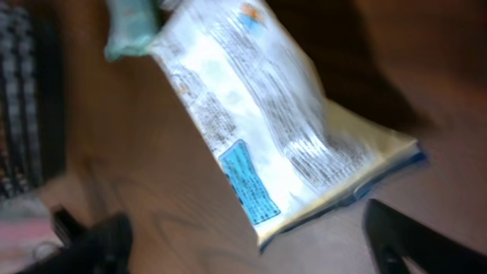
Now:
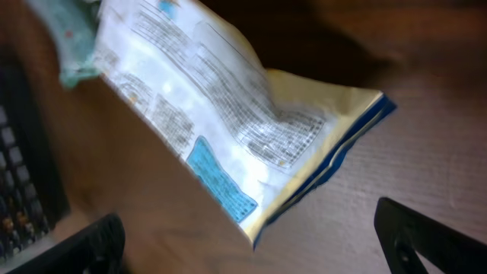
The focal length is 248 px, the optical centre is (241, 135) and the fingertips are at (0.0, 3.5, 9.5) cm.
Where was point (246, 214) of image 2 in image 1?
[266, 218]
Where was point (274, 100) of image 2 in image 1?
[327, 126]
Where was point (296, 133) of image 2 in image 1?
[336, 159]
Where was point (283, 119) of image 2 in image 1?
[331, 144]
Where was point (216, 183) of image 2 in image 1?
[244, 184]
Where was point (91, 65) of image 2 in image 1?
[142, 45]
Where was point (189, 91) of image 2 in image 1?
[244, 98]
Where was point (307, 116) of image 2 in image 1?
[351, 146]
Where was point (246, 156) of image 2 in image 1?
[285, 168]
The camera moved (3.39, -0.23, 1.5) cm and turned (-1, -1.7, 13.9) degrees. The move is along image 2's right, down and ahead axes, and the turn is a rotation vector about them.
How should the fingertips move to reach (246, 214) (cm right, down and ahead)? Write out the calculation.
Match in image 1: (266, 218)
Lens distortion: small
Without the rotation = (266, 218) rotated by (1, 1.7, -13.9) degrees = (292, 204)
Parallax in x = 292 - 246 = 46 px
Pixels from centre = 292 - 241 = 51 px
Depth = (focal length * move right - pixels from centre * move ahead) / parallax = (248 * 3.39 - 51 * 1.5) / 46 = (840.72 - 76.5) / 46 = 764.22 / 46 = 16.6 cm
Right of the camera = (x - centre x) * depth / focal length = (246 - 241) * 16.6 / 248 = 0.3 cm
Down from the camera = (y - centre y) * depth / focal length = (214 - 135) * 16.6 / 248 = 5.3 cm
From the fingertips = (right, down, depth) - fingertips = (0.3, 5.3, 16.6) - (0.0, 3.5, 9.5) = (0.3, 1.8, 7.1) cm
Between the fingers? no
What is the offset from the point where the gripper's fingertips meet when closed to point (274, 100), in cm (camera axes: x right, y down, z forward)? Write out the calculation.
Match in image 1: (327, 126)
Lens distortion: small
Without the rotation = (327, 126) rotated by (1, 1.7, -13.9) degrees = (330, 100)
Parallax in x = 330 - 274 = 56 px
Pixels from centre = 330 - 241 = 89 px
Depth = (focal length * move right - pixels from centre * move ahead) / parallax = (248 * 3.39 - 89 * 1.5) / 56 = (840.72 - 133.5) / 56 = 707.22 / 56 = 12.6 cm
Right of the camera = (x - centre x) * depth / focal length = (274 - 241) * 12.6 / 248 = 1.7 cm
Down from the camera = (y - centre y) * depth / focal length = (100 - 135) * 12.6 / 248 = -1.8 cm
From the fingertips = (right, down, depth) - fingertips = (1.7, -1.8, 12.6) - (0.0, 3.5, 9.5) = (1.7, -5.3, 3.1) cm
Between the fingers? no
